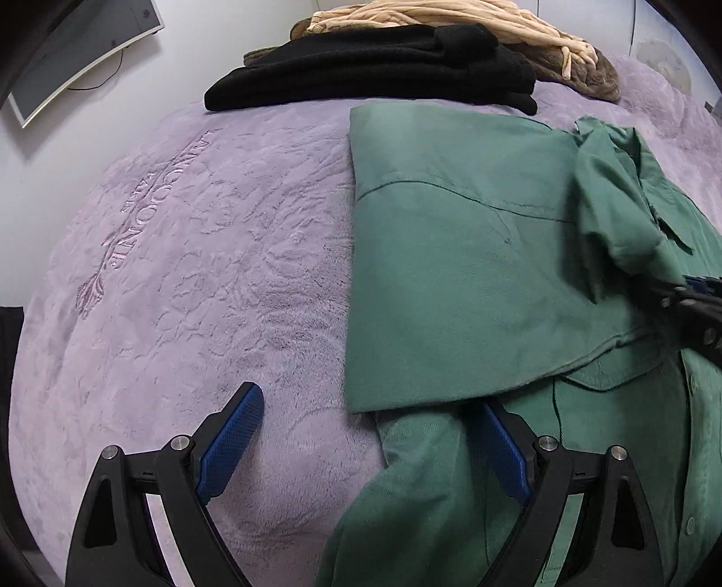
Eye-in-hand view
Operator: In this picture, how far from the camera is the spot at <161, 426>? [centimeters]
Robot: about 11 centimeters
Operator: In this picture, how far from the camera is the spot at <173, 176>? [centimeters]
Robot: about 22 centimeters
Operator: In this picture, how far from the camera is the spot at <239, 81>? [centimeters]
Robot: about 25 centimeters
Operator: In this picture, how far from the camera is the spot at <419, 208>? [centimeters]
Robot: about 12 centimeters
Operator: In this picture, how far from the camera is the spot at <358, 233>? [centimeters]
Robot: about 13 centimeters
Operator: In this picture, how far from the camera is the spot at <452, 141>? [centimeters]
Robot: about 15 centimeters
